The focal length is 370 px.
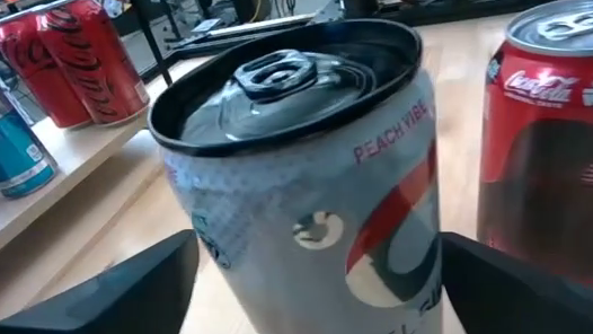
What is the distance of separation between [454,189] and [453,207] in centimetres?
1.9

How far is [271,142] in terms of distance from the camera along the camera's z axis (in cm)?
6.0

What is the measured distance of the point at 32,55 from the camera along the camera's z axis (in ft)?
1.18

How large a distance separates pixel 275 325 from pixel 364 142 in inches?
2.04

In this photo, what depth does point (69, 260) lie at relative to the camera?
0.29 m

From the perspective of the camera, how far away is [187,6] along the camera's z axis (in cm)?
461.0

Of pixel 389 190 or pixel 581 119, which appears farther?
pixel 581 119

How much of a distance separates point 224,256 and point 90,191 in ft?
1.19

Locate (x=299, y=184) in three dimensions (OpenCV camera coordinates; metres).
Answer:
(0.000, 0.003, 0.063)

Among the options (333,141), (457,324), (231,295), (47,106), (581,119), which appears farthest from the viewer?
(47,106)

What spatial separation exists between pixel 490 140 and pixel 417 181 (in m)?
0.11

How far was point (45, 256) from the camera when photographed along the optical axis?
1.000 ft

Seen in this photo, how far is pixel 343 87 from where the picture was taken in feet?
0.25

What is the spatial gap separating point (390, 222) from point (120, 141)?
0.36m

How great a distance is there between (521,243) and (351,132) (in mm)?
149

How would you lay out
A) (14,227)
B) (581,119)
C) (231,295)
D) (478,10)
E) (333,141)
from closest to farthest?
(333,141)
(581,119)
(231,295)
(14,227)
(478,10)

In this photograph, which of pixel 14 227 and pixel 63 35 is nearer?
pixel 14 227

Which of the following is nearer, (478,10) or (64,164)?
(64,164)

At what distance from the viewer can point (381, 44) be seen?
85 mm

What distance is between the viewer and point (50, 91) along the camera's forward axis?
1.243 ft

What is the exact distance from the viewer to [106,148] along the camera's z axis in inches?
14.12

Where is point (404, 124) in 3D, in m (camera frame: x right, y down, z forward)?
(0.019, -0.007, 0.066)

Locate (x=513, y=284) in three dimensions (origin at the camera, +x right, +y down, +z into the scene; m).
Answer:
(0.045, 0.025, 0.076)
